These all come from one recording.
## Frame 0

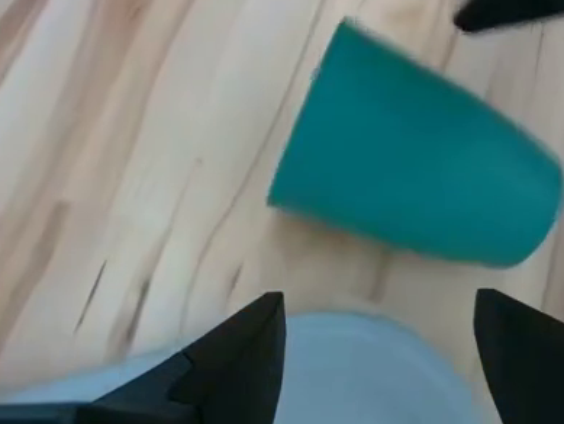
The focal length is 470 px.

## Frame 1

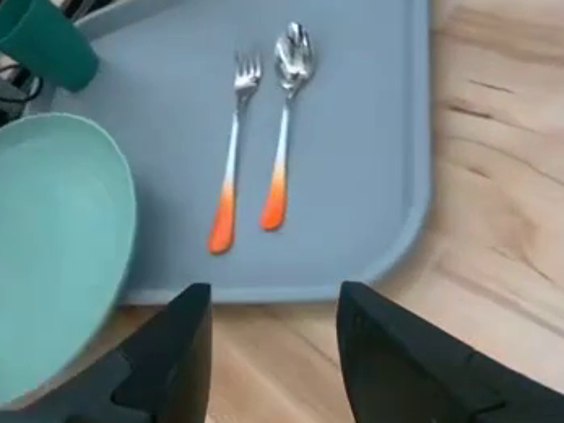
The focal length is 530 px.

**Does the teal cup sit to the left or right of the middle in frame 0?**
Right

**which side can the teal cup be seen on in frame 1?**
Left

